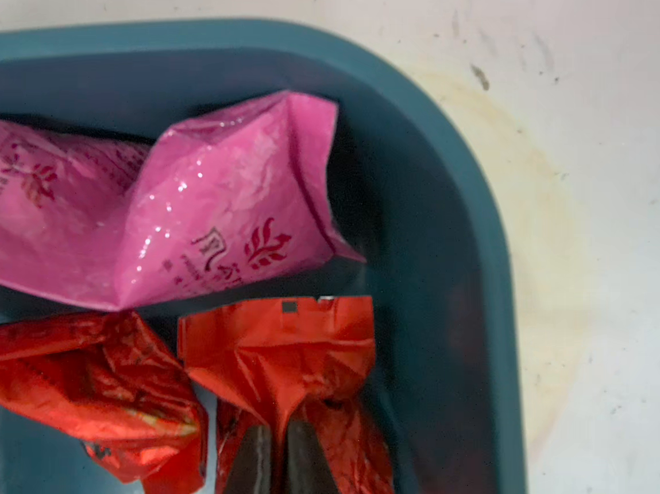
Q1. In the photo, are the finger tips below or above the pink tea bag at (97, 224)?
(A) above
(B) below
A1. (B)

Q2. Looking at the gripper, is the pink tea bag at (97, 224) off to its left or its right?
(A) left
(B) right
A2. (A)

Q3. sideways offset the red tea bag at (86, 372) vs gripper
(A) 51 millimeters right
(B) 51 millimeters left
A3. (B)

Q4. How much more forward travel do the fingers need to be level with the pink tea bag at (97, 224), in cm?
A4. 2.0 centimeters

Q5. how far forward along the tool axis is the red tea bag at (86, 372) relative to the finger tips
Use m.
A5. 0.014 meters

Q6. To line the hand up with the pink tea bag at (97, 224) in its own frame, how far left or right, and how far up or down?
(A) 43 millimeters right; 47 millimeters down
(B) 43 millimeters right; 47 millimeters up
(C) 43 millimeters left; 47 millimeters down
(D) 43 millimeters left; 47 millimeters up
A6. (D)

